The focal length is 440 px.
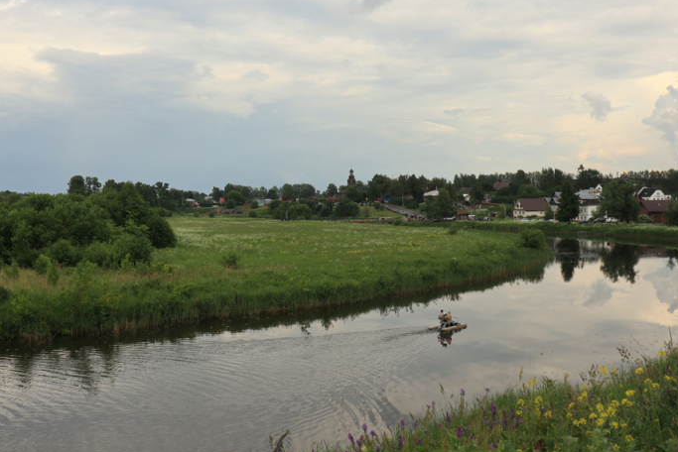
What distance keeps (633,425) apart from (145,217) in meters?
46.3

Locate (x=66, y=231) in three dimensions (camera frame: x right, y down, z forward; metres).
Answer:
(-21.24, 0.44, 32.93)

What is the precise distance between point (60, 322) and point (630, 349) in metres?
26.4

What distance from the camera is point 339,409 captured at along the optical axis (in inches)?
548

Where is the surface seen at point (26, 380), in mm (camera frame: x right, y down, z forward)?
(-11608, 5732, 15791)

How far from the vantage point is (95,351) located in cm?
1901

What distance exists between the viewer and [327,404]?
14.2 metres

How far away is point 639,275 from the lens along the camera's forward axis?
42.0 m

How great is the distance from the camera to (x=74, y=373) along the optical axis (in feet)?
54.5

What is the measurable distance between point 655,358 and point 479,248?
28.8 metres

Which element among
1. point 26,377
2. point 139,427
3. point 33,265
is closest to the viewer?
point 139,427

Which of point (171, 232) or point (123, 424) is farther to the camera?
point (171, 232)

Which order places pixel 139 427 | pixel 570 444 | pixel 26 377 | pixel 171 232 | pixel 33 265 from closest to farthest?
pixel 570 444 < pixel 139 427 < pixel 26 377 < pixel 33 265 < pixel 171 232

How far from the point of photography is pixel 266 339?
2117 centimetres

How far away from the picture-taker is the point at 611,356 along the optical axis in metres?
19.3

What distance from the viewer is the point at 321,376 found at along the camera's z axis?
16534mm

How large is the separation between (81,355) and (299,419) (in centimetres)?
1123

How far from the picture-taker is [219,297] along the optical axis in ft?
81.6

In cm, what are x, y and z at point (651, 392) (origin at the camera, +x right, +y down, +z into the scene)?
(558, 298, 823)

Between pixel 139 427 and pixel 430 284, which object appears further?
pixel 430 284

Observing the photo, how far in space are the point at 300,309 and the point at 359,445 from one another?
18.7 m

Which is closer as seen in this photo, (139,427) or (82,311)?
(139,427)

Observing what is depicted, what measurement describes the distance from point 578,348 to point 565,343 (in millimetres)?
740
